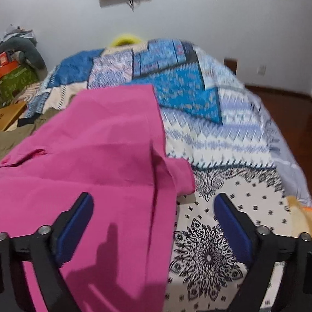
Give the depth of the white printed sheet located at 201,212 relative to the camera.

Roughly 215 mm from the viewpoint.

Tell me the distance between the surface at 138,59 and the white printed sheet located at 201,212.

roughly 571 mm

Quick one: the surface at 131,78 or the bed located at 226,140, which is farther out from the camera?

My answer is the surface at 131,78.

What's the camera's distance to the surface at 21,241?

Close to 56 mm.

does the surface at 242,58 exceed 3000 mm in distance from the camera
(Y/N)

N.

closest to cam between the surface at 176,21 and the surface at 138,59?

Closer: the surface at 138,59

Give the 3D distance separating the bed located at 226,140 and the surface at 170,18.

Roughly 1290 mm in a straight line.

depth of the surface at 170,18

Around 1014 mm.

